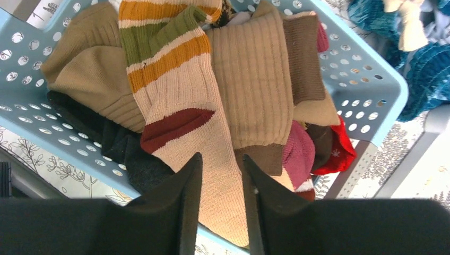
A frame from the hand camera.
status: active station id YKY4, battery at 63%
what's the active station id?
it's YKY4
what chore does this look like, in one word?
laundry
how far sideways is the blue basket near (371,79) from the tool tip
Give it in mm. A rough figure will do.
right: 144
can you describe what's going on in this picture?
a pale blue plastic basket with holes in its sides holds a pile of knitted items in tan, brown, black and red, with a striped one on top. dark gripper fingers reach in from the bottom edge. some blue fluffy fabric lies outside the basket at the upper right, on a patterned surface.
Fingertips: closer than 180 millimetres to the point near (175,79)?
Yes
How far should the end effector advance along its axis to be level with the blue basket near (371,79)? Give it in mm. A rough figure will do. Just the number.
97
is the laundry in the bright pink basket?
no, the basket is light blue
